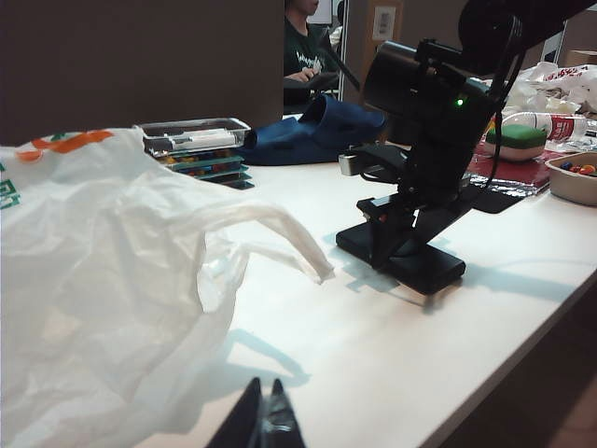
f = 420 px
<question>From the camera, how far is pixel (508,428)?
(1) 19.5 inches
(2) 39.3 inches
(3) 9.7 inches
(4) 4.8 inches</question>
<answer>(2)</answer>
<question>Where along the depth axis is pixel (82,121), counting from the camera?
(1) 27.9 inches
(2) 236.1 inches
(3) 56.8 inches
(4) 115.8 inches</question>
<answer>(1)</answer>
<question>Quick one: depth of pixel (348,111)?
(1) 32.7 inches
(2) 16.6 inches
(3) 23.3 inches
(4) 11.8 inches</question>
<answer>(1)</answer>
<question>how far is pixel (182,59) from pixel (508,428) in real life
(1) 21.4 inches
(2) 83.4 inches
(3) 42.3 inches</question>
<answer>(3)</answer>
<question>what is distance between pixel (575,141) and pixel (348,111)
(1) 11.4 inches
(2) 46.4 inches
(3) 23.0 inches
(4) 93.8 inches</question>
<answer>(3)</answer>
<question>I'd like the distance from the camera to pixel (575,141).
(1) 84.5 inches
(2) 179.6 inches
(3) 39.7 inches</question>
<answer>(3)</answer>
